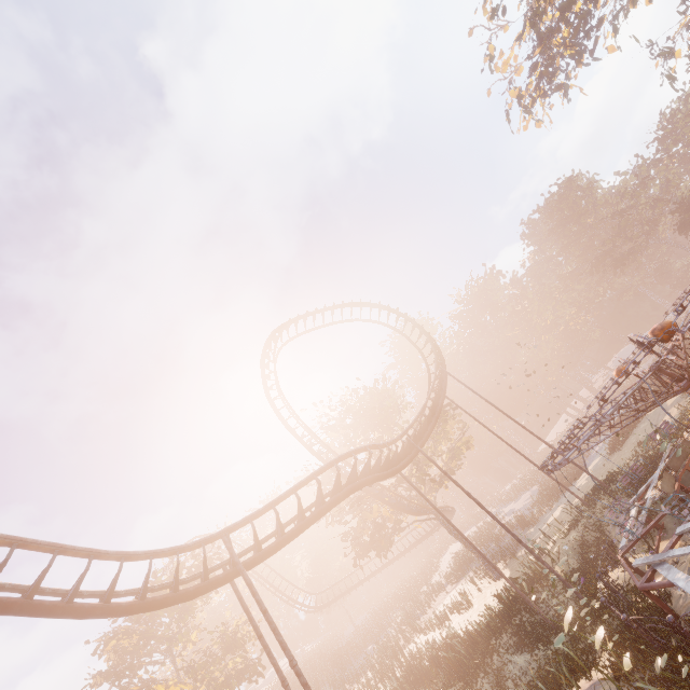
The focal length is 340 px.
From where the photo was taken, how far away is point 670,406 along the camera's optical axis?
22641 millimetres

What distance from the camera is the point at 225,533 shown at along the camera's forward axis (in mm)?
11094

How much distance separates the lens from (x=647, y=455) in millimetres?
17562

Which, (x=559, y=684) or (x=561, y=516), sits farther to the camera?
(x=561, y=516)

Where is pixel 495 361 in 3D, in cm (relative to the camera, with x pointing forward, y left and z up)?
(6506, -2836, -315)

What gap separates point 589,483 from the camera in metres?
25.8

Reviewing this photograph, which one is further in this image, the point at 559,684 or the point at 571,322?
the point at 571,322

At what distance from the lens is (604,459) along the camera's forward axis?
89.8 ft

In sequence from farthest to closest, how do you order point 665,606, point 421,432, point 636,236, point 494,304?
point 494,304 > point 636,236 > point 421,432 > point 665,606

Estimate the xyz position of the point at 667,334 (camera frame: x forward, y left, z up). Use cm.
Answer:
(758, -710, 23)

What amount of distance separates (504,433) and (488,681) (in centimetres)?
6252

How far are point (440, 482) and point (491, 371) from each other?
4057 centimetres

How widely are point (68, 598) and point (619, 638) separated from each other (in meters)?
15.6

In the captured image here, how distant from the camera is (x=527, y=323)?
66.6 metres

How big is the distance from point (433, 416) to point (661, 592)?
42.3ft

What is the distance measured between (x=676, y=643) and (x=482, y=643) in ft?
37.8

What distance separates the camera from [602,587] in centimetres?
1322

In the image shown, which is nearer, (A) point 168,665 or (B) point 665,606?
(B) point 665,606

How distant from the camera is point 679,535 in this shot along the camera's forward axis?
9297 millimetres

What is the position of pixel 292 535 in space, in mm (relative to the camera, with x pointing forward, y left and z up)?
(12180, 1846, -6718)

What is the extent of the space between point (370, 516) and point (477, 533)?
22.1m

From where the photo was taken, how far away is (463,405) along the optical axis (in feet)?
217

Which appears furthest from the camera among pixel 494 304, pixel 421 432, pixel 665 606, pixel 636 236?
pixel 494 304
